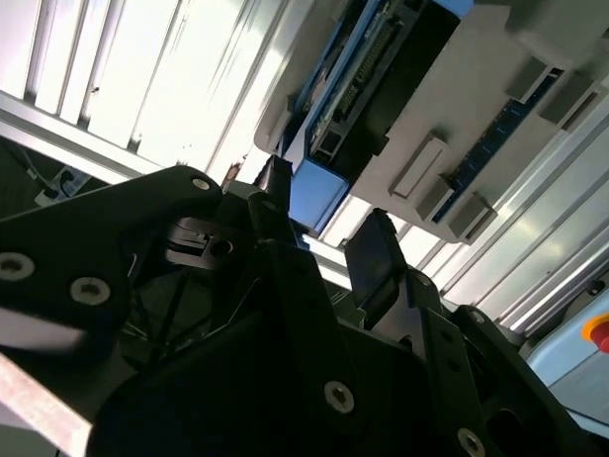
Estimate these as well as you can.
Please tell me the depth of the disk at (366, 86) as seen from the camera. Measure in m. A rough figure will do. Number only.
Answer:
0.14
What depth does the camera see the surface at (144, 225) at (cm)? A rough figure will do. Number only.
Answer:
9
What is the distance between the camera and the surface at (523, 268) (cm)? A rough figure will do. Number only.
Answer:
39
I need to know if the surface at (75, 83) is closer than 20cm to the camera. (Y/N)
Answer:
N.
